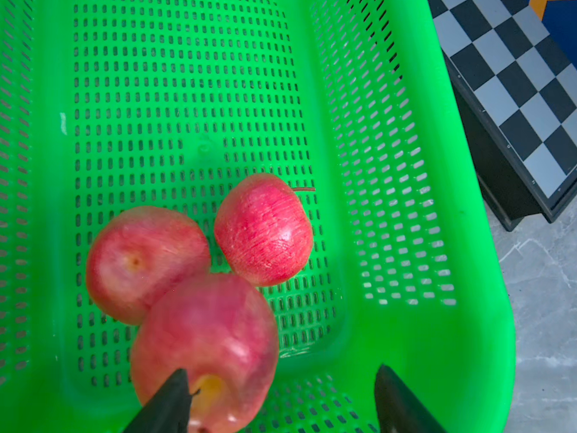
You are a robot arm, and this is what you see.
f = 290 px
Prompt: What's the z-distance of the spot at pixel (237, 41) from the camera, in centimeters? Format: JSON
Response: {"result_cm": 24.1}

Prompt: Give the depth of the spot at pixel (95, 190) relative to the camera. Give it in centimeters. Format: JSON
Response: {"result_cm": 18.7}

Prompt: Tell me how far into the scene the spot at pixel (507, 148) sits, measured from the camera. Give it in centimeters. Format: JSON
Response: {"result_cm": 25.3}

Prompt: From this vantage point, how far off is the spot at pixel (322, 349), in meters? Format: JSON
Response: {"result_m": 0.205}

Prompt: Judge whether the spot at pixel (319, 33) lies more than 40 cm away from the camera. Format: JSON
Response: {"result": false}

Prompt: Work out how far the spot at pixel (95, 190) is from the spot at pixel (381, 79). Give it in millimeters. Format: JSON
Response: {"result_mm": 199}

